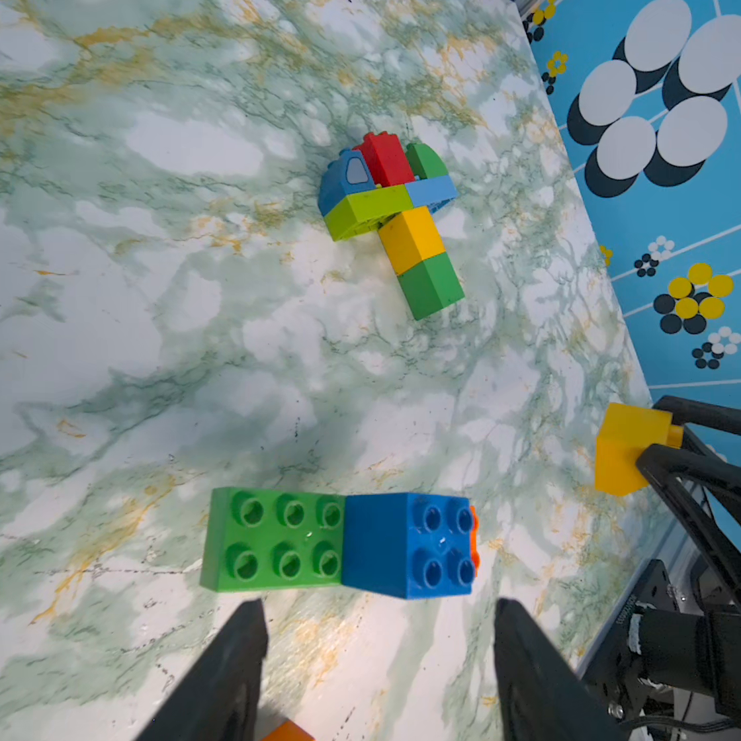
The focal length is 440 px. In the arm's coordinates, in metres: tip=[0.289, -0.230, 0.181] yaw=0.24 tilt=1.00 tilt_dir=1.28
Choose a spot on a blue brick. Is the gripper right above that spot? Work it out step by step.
Blue brick: at (405, 541)
Going straight down, the gripper lands at: (159, 580)
Gap right in the image ≈ 0.040 m
Gap up in the image ≈ 0.017 m
Image right, in the arm's axes = (cos(yaw), sin(yaw)) = (cos(0.24), sin(0.24)) = (0.971, 0.238)
Image up, in the arm's axes = (-sin(yaw), cos(yaw)) = (-0.238, 0.971)
Move = gap right × image right + gap up × image up = 0.040 × (0.971, 0.238) + 0.017 × (-0.238, 0.971) = (0.035, 0.026) m
Target = tip + move = (0.289, -0.230) + (0.035, 0.026) = (0.324, -0.204) m
Length of the move = √(0.035² + 0.026²) = 0.044 m
Lined up (within 0.02 m)? 0.044 ≥ 0.02, so no
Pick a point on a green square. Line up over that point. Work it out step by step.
Green square: at (273, 536)
Going straight down, the gripper lands at: (159, 580)
Gap right in the image ≈ 0.011 m
Gap up in the image ≈ 0.018 m
Image right, in the arm's axes = (cos(yaw), sin(yaw)) = (cos(0.24), sin(0.24)) = (0.971, 0.238)
Image up, in the arm's axes = (-sin(yaw), cos(yaw)) = (-0.238, 0.971)
Move = gap right × image right + gap up × image up = 0.011 × (0.971, 0.238) + 0.018 × (-0.238, 0.971) = (0.006, 0.020) m
Target = tip + move = (0.289, -0.230) + (0.006, 0.020) = (0.295, -0.210) m
Length of the move = √(0.006² + 0.020²) = 0.021 m
Already lined up (within 0.02 m)? 0.021 ≥ 0.02, so no
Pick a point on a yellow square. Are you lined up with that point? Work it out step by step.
Yellow square: at (410, 233)
Going straight down, the gripper lands at: (159, 580)
Gap right in the image ≈ 0.136 m
Gap up in the image ≈ 0.226 m
Image right, in the arm's axes = (cos(yaw), sin(yaw)) = (cos(0.24), sin(0.24)) = (0.971, 0.238)
Image up, in the arm's axes = (-sin(yaw), cos(yaw)) = (-0.238, 0.971)
Move = gap right × image right + gap up × image up = 0.136 × (0.971, 0.238) + 0.226 × (-0.238, 0.971) = (0.078, 0.252) m
Target = tip + move = (0.289, -0.230) + (0.078, 0.252) = (0.367, 0.022) m
Length of the move = √(0.078² + 0.252²) = 0.264 m
Lined up (within 0.02 m)? 0.264 ≥ 0.02, so no
